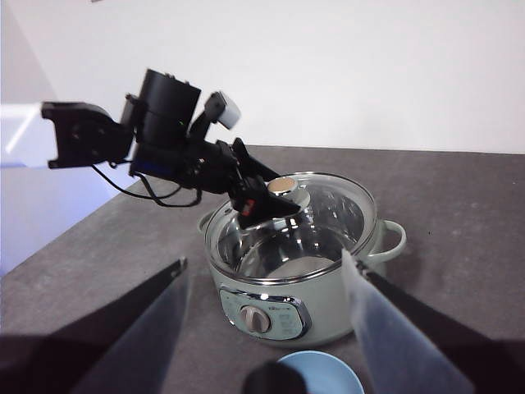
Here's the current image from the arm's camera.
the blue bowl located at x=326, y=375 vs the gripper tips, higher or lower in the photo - lower
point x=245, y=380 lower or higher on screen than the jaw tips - lower
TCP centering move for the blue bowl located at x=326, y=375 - right by 6.7 cm, down by 27.3 cm
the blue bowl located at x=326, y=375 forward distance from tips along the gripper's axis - 20.6 cm
